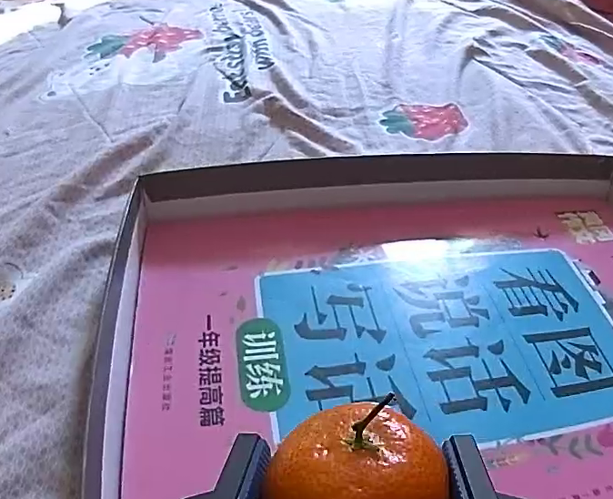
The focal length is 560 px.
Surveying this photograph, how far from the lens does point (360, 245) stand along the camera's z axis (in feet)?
0.96

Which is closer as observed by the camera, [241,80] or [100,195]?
[100,195]

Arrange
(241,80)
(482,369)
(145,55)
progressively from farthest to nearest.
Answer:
(145,55) → (241,80) → (482,369)

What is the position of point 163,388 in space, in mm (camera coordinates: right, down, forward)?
(-59, 55, 218)

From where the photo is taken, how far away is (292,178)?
31.1 cm

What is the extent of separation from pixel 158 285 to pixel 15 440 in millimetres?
102

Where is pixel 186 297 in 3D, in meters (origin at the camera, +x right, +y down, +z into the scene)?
(-0.057, 0.022, 0.261)

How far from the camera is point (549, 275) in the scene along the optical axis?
0.902 feet

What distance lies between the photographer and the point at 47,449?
19.2 cm

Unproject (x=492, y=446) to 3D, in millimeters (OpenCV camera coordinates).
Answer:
(69, 73, 193)

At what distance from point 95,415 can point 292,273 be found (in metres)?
0.12

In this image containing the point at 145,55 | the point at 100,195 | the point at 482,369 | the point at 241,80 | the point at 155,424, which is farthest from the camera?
the point at 145,55

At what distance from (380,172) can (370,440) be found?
232 millimetres

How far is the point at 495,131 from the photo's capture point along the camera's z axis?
16.06 inches

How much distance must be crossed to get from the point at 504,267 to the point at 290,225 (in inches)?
4.56

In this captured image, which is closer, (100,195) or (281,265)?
(281,265)

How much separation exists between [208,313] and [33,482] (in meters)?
0.11

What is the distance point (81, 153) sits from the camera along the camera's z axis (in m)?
0.36

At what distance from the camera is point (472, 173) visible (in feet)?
1.06

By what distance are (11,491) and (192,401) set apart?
0.269ft

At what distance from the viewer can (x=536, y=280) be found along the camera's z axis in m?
0.27

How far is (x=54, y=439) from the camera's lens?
0.20m

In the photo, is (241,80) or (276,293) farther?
(241,80)
